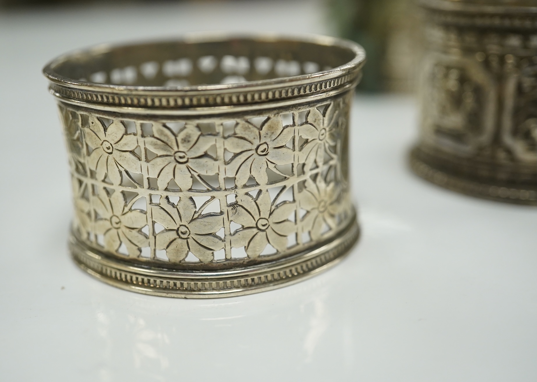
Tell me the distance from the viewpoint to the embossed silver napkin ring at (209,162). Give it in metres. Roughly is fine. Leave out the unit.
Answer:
0.12
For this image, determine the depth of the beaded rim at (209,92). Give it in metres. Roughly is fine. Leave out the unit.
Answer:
0.12
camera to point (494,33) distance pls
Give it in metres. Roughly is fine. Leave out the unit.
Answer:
0.15
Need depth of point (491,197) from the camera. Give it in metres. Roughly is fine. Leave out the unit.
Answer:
0.16
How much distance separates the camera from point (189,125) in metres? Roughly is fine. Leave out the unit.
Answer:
0.12
